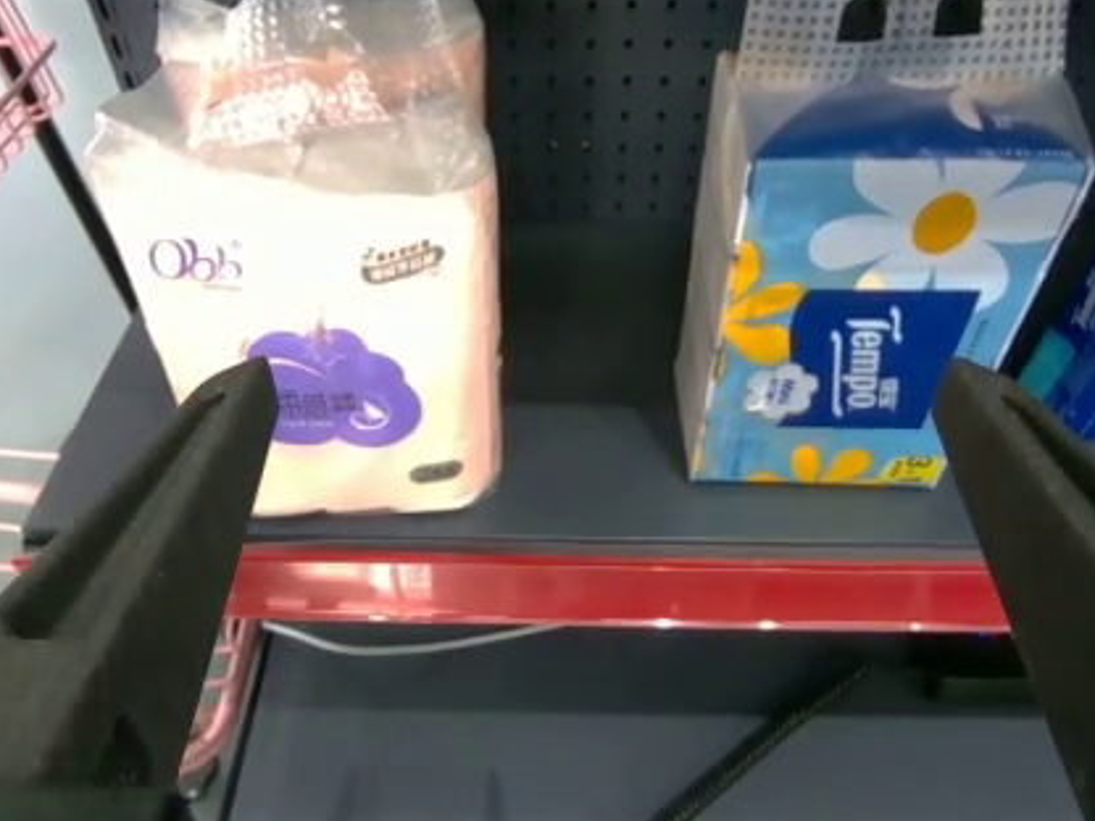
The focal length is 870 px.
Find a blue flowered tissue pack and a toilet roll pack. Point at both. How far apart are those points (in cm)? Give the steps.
Blue flowered tissue pack: pixel (896, 172), depth ≈ 31.7 cm
Toilet roll pack: pixel (293, 169), depth ≈ 32.8 cm
Gap across the image ≈ 22.4 cm
Depth gap = 32.8 - 31.7 = 1.1 cm
Total distance = sqrt(gap across the image^2 + depth gap^2) = sqrt(22.4^2 + 1.1^2) = 22.4 cm
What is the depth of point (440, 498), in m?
0.430
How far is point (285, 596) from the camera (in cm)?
43.5
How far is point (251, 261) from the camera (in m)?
0.340
